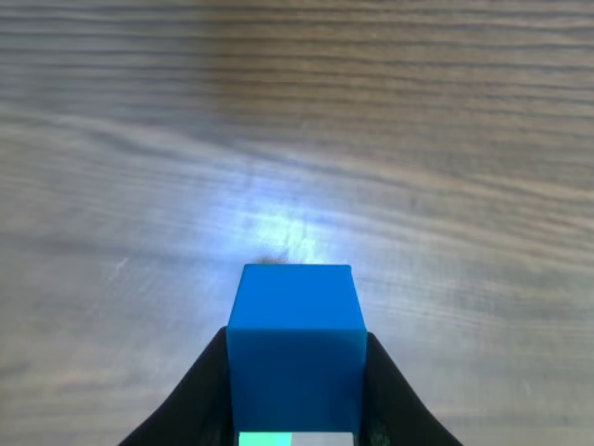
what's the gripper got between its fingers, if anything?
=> a blue block
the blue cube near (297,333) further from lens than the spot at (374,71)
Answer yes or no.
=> No.
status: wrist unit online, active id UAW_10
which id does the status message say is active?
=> it's UAW_10
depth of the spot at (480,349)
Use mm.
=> 274 mm.
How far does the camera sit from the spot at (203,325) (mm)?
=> 262 mm.
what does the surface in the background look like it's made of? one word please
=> wood
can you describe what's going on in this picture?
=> a blue block sits at the bottom of the view, between the dark fingers of a gripper. behind it is a brown wood-grain surface with a bright bluish-white glare near the middle. a bit of bright green shows just below the block.
